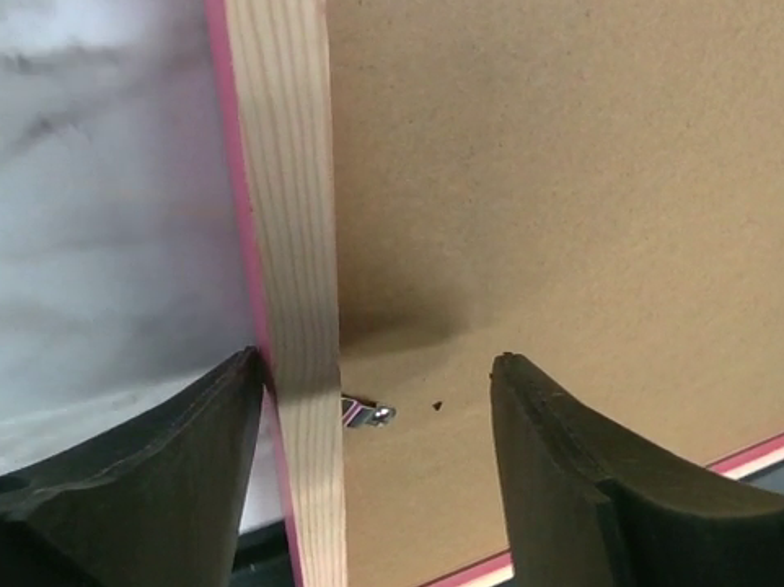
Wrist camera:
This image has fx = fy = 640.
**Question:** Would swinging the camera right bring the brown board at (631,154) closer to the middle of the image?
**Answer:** yes

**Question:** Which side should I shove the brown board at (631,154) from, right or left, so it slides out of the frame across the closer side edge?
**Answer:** left

